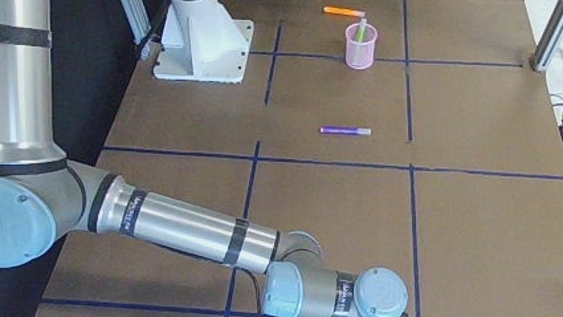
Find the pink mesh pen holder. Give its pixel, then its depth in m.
(359, 47), 1.408 m
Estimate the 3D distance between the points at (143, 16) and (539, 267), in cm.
122.6
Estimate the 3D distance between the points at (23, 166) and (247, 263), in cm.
34.5
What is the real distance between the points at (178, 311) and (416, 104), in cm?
81.9
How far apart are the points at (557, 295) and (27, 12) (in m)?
1.066
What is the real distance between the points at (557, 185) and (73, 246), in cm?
115.6
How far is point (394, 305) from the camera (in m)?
0.654
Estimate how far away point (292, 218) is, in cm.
115.6
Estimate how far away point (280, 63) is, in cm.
145.3
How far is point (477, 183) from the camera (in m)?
1.213
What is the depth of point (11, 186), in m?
0.553
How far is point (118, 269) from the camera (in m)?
1.081
